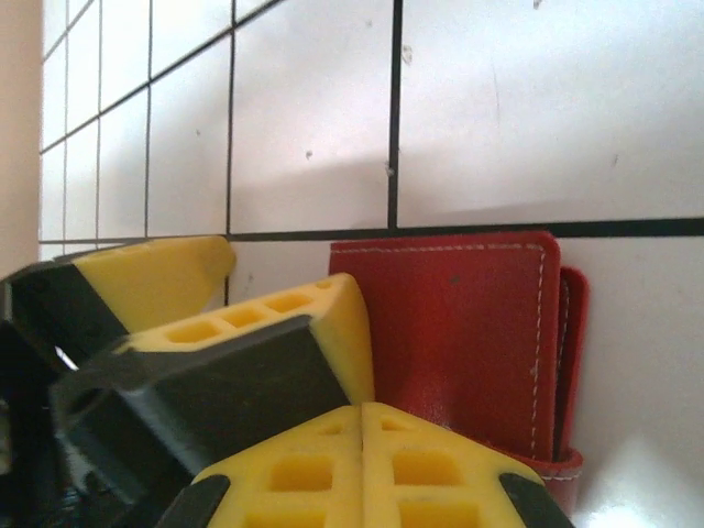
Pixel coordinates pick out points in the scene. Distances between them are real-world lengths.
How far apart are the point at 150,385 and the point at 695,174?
0.363ft

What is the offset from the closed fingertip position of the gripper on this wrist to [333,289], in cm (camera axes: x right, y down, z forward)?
(-0.7, -2.9, 2.0)

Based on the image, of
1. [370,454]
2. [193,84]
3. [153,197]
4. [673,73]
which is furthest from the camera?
[153,197]

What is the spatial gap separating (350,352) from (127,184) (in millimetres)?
267

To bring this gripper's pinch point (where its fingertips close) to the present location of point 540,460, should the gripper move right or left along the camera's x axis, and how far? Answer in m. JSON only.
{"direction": "right", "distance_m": 0.036}

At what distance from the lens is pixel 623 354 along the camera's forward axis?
95mm

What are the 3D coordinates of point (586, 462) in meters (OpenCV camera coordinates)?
(0.054, 0.045, 0.100)

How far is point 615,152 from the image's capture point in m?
0.10

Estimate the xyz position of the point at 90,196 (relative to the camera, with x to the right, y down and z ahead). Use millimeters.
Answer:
(-217, -60, 358)

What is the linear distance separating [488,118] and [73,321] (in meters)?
0.17

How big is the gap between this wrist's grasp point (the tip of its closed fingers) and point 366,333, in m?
0.03

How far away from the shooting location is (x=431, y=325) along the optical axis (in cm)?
10.7

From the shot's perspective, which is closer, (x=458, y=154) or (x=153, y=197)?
(x=458, y=154)

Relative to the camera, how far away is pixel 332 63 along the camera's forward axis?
0.16 m

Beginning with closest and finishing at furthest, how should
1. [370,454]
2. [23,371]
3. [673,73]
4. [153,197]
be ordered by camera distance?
[370,454], [673,73], [23,371], [153,197]

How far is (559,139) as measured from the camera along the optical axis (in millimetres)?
104

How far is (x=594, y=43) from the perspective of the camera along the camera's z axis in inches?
3.89

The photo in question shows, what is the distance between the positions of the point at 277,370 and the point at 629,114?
0.304 ft

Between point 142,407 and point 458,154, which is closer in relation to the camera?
point 142,407

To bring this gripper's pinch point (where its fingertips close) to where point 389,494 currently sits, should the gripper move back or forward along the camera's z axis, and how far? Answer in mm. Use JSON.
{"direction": "back", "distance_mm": 34}

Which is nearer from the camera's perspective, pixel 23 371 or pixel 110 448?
pixel 110 448

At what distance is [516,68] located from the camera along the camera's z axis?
111 millimetres

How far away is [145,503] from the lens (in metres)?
0.08

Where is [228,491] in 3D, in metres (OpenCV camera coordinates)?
(-0.017, 0.031, 0.060)

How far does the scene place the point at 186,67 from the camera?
0.24 m

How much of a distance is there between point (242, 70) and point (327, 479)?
7.33 inches

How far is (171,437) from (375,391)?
57 millimetres
